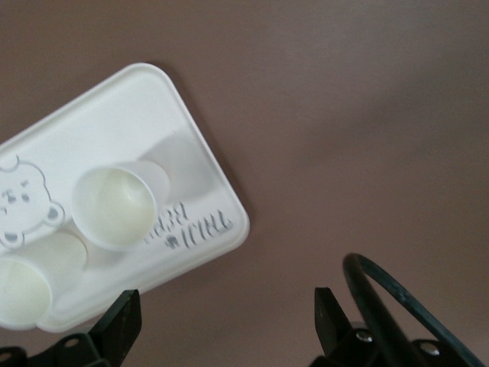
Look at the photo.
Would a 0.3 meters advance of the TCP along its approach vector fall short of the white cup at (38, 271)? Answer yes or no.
no
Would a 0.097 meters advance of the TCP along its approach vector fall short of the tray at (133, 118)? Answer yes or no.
yes
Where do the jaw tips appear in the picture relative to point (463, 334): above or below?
In the picture, the jaw tips are above point (463, 334).
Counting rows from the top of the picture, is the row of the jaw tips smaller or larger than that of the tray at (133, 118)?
The row number is larger for the jaw tips.
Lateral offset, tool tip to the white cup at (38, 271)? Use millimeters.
Roughly 177 millimeters left.
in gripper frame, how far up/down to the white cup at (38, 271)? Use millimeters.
The gripper should go 31 millimeters down.
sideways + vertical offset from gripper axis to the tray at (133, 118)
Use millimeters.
Go 108 millimeters left and 112 millimeters up.
